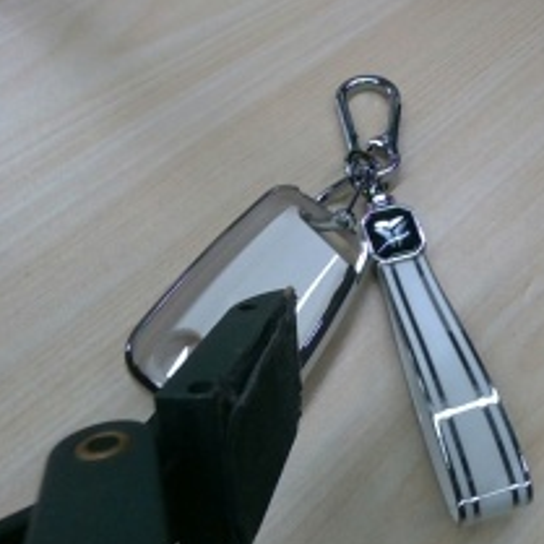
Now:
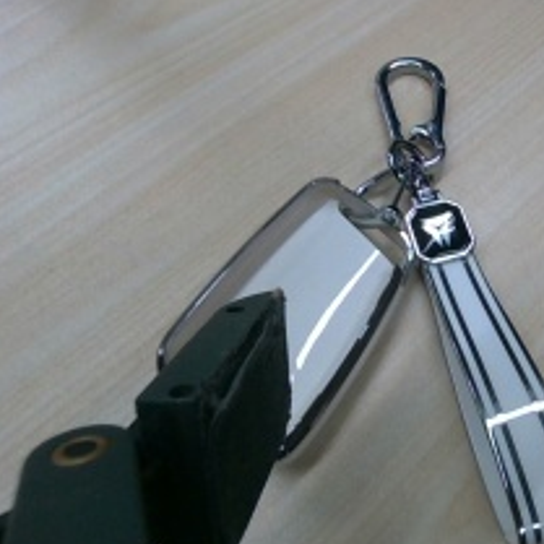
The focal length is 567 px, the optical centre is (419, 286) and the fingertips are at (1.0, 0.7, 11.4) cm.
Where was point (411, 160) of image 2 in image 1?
[367, 168]
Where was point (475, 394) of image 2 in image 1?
[423, 386]
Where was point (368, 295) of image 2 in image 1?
[323, 293]
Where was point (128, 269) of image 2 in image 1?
[101, 272]
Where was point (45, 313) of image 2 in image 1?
[20, 314]
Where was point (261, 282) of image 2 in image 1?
[224, 283]
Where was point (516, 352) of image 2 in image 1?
[462, 346]
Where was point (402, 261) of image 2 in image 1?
[356, 261]
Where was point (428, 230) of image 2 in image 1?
[381, 233]
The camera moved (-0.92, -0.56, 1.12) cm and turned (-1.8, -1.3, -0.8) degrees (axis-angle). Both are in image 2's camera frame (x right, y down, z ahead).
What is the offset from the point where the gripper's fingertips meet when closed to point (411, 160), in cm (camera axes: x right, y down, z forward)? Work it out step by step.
In image 1: (367, 168)
Lens distortion: small
With the camera's turn undone = (367, 168) rotated by (1.8, 1.3, 0.8) degrees = (381, 149)
Parallax in x = 381 - 411 = -30 px
Pixels from centre = 381 - 419 = -38 px
Depth = (focal length * move right - pixels from centre * move ahead) / parallax = (567 * (-0.92) - (-38) * 1.12) / (-30) = (-521.64 - (-42.56)) / (-30) = -479.08 / (-30) = 16.0 cm
Right of the camera = (x - centre x) * depth / focal length = (411 - 419) * 16.0 / 567 = -0.2 cm
Down from the camera = (y - centre y) * depth / focal length = (160 - 286) * 16.0 / 567 = -3.6 cm
From the fingertips = (right, down, depth) - fingertips = (-0.2, -3.6, 16.0) - (1.0, 0.7, 11.4) = (-1.2, -4.3, 4.6) cm
If I closed now, would that point be between the fingertips? no
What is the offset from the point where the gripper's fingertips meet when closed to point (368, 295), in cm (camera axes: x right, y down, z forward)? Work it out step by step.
In image 1: (323, 293)
Lens distortion: small
With the camera's turn undone = (323, 293) rotated by (1.8, 1.3, 0.8) degrees = (336, 274)
Parallax in x = 336 - 368 = -32 px
Pixels from centre = 336 - 419 = -83 px
Depth = (focal length * move right - pixels from centre * move ahead) / parallax = (567 * (-0.92) - (-83) * 1.12) / (-32) = (-521.64 - (-92.96)) / (-32) = -428.68 / (-32) = 13.4 cm
Right of the camera = (x - centre x) * depth / focal length = (368 - 419) * 13.4 / 567 = -1.2 cm
Down from the camera = (y - centre y) * depth / focal length = (295 - 286) * 13.4 / 567 = 0.2 cm
From the fingertips = (right, down, depth) - fingertips = (-1.2, 0.2, 13.4) - (1.0, 0.7, 11.4) = (-2.2, -0.5, 2.0) cm
If I closed now, would that point be between the fingertips? no
